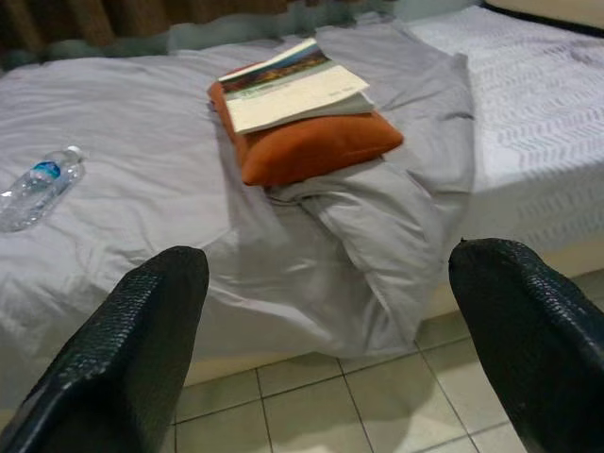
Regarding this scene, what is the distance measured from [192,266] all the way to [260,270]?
481 mm

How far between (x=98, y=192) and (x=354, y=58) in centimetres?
72.6

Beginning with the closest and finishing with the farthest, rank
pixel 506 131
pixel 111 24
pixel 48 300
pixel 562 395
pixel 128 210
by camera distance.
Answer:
pixel 562 395 < pixel 48 300 < pixel 128 210 < pixel 506 131 < pixel 111 24

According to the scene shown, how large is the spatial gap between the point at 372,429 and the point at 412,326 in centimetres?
30.2

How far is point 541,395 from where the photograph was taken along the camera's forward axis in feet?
0.217

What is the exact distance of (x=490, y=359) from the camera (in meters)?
0.083

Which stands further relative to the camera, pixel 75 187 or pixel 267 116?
pixel 75 187

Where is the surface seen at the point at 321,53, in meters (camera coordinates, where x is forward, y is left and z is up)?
(0.681, -0.029, 0.307)

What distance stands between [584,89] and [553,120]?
15.5 cm

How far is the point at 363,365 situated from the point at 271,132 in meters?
0.566

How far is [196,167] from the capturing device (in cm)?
67.5

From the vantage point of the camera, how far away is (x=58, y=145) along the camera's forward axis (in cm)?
76.7

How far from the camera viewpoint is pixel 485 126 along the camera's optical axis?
0.716m

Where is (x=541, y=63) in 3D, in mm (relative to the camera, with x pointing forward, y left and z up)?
(900, -558, 383)

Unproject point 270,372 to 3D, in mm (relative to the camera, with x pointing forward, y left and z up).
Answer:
(845, 76, -323)

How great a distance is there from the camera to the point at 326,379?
0.824 m

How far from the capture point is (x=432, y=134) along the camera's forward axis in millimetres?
621

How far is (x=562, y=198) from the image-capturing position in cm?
67.5

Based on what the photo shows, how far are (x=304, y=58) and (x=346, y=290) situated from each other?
410mm

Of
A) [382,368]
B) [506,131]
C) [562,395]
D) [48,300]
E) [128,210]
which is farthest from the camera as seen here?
[382,368]

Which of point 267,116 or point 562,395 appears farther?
point 267,116

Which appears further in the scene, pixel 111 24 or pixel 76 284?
pixel 111 24

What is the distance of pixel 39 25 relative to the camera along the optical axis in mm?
1050
